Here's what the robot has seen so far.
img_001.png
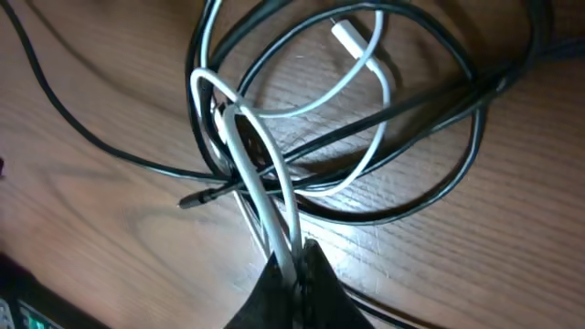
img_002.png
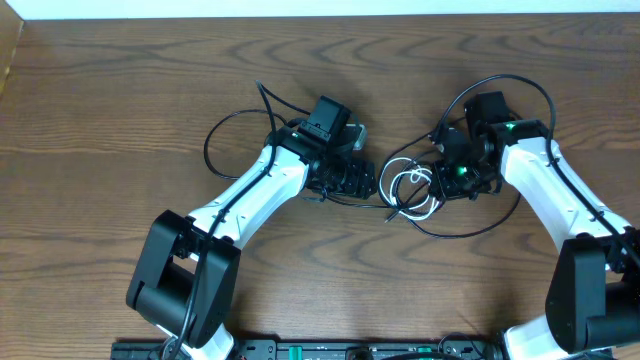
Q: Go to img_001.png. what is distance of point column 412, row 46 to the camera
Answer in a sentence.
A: In camera coordinates, point column 412, row 46 has a depth of 12.3 cm.
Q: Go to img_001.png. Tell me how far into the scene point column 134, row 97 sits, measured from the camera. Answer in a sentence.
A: Seen from the camera, point column 134, row 97 lies at a depth of 18.8 cm.
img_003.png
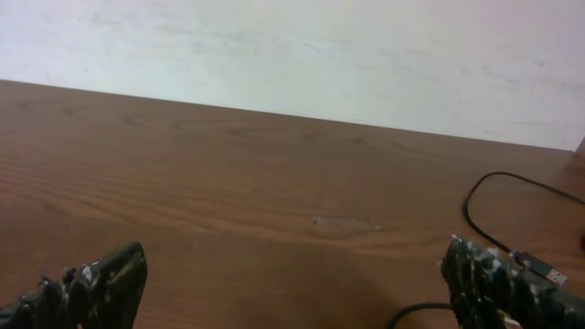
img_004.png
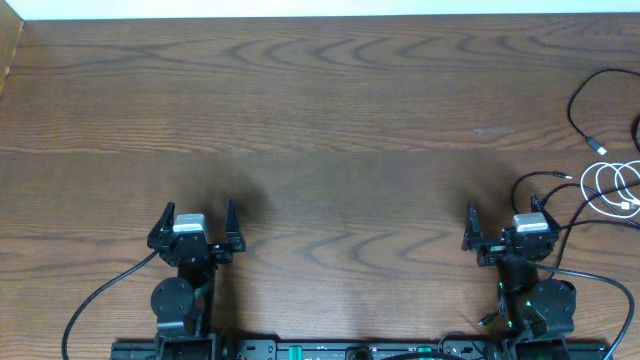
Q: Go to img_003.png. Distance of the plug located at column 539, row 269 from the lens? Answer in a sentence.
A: The depth of the plug located at column 539, row 269 is 32.1 cm.
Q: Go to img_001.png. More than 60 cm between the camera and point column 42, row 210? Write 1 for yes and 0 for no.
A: 0
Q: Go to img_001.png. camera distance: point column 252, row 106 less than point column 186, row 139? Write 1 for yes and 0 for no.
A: 1
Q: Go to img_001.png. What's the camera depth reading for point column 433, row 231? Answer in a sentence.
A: The estimated depth of point column 433, row 231 from the camera is 14.7 cm.
